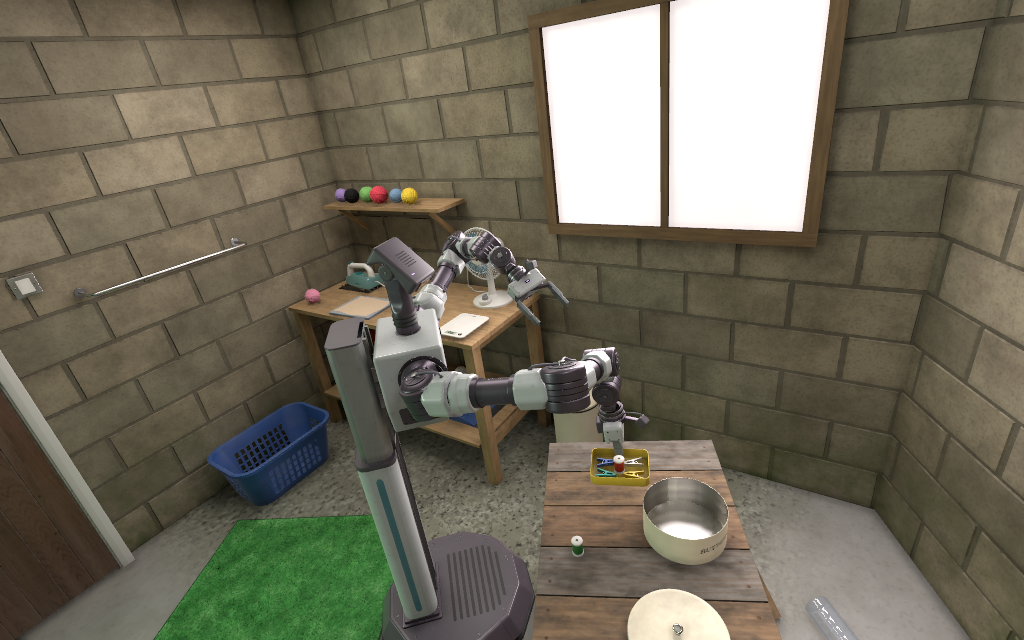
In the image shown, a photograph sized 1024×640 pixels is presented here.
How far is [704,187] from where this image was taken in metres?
1.941

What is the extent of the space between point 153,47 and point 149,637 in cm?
250.9

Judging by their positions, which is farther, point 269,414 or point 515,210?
point 269,414

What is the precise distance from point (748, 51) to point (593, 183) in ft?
2.405

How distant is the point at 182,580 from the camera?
226.2 cm

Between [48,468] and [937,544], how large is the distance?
3.445m

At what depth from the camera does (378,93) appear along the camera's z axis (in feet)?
8.655

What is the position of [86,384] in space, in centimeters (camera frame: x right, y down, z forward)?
(-186.9, 28.3, 220.7)

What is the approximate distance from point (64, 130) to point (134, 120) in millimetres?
262

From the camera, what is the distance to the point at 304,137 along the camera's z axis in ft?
9.512

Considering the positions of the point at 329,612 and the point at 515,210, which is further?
the point at 515,210

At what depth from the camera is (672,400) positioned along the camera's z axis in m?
2.449

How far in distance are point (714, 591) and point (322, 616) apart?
1.615 m

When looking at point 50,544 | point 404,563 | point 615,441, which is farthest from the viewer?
point 50,544

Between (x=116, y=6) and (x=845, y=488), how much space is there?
370.8 centimetres

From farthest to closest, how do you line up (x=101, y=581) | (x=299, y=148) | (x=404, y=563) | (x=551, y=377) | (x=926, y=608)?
(x=299, y=148) > (x=101, y=581) > (x=926, y=608) > (x=404, y=563) > (x=551, y=377)

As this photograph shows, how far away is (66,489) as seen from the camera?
2163 mm

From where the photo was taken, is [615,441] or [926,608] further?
[926,608]

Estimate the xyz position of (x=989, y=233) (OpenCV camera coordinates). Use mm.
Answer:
(1356, -246, 1427)

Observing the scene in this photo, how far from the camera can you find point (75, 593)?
7.358 feet

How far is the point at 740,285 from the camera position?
2.031 metres

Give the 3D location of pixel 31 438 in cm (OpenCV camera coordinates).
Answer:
(-195.4, 48.2, 204.4)

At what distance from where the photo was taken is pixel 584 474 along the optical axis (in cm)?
147.8
